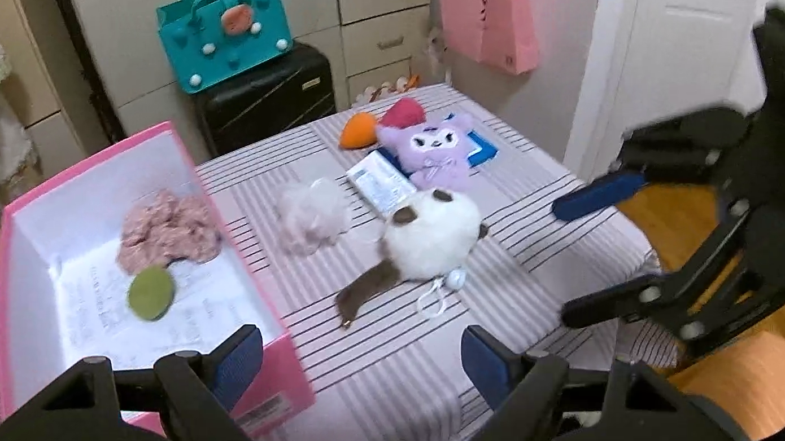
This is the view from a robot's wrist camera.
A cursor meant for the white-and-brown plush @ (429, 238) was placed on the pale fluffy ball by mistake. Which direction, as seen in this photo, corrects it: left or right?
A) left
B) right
B
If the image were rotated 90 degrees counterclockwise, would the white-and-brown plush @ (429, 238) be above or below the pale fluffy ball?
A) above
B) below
A
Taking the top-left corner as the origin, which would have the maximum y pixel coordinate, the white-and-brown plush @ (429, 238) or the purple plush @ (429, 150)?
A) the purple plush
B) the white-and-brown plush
B
